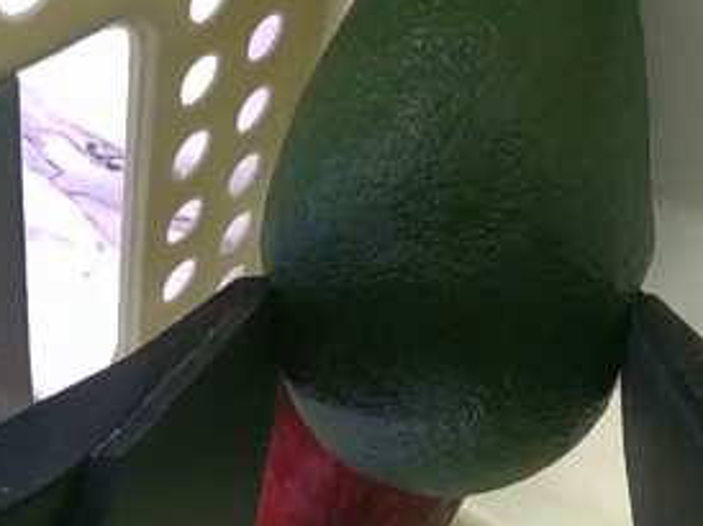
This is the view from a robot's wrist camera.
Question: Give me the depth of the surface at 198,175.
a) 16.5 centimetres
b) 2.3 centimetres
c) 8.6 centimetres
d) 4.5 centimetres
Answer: a

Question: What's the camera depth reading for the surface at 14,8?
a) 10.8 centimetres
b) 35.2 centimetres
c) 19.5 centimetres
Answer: a

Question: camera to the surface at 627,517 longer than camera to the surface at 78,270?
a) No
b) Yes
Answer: a

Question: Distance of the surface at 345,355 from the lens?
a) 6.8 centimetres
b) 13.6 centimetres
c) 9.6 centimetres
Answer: b

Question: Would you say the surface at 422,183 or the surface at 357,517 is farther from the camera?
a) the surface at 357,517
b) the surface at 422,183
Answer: a

